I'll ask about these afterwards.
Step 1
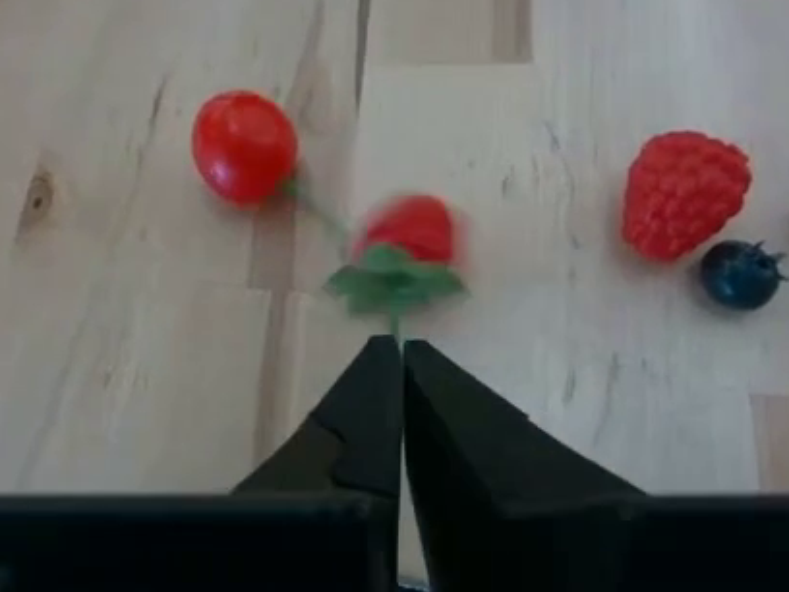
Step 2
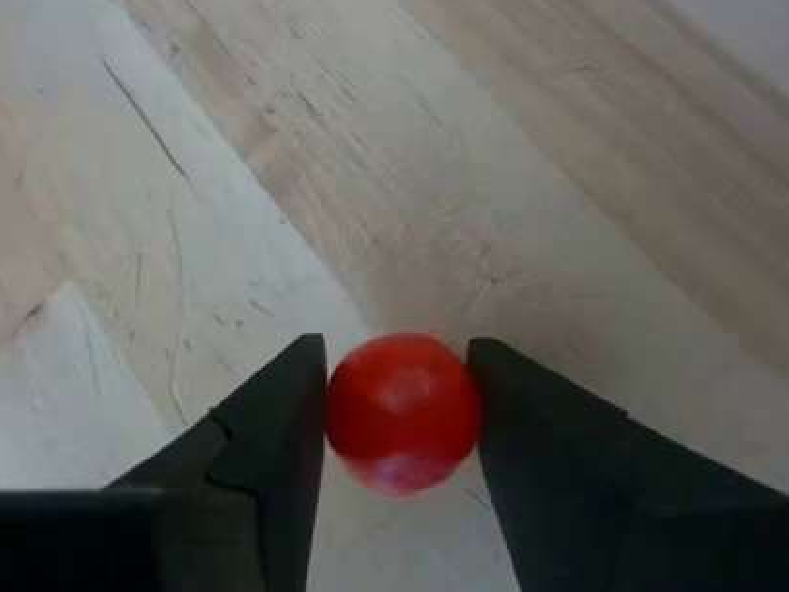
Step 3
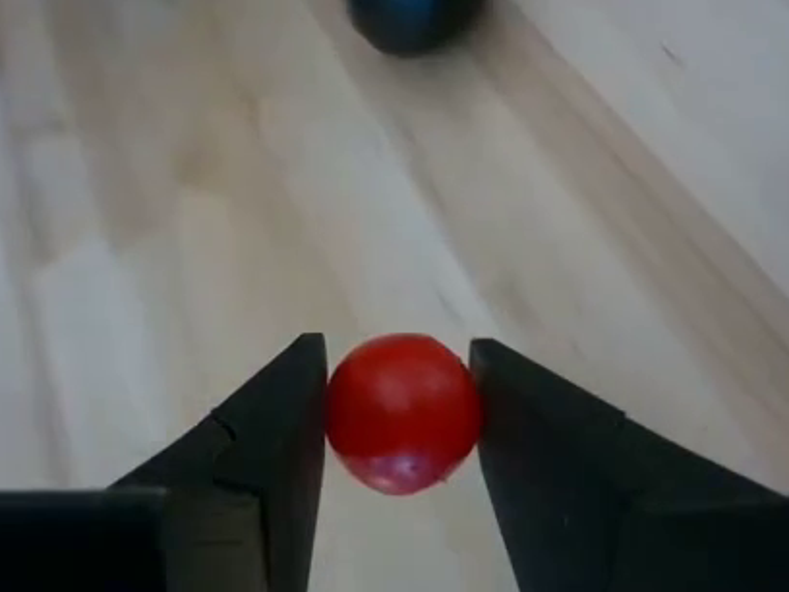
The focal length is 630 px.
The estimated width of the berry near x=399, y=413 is 2.3 centimeters.
